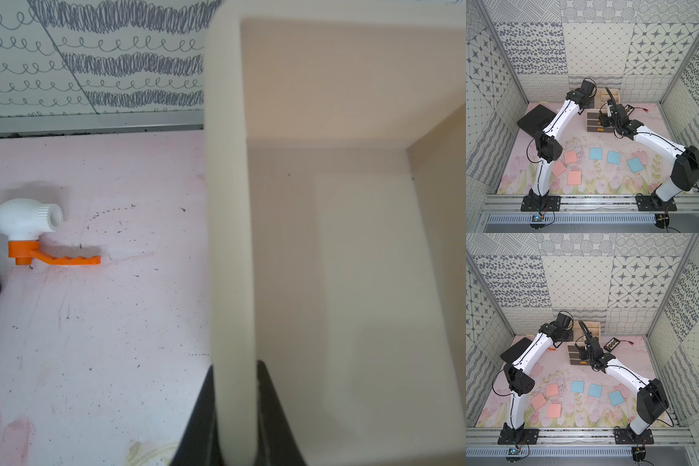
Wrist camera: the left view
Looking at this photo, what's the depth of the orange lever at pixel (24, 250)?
0.298 meters

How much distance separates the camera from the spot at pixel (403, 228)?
0.172 meters

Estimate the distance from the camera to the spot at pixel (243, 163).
0.078 meters

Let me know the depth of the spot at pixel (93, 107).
0.367 meters

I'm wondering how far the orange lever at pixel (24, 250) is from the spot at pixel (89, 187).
0.094 meters

